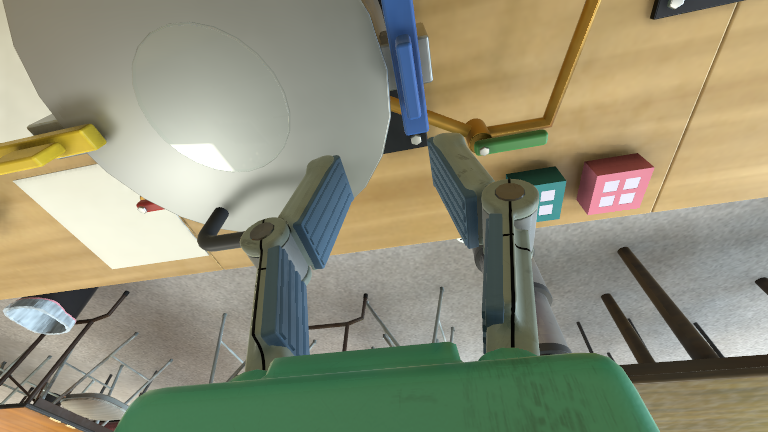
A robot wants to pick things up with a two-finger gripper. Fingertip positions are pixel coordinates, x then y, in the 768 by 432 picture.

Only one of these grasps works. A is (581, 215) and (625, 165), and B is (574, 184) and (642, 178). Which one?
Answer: B

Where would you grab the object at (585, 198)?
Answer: [[575, 206], [614, 153]]

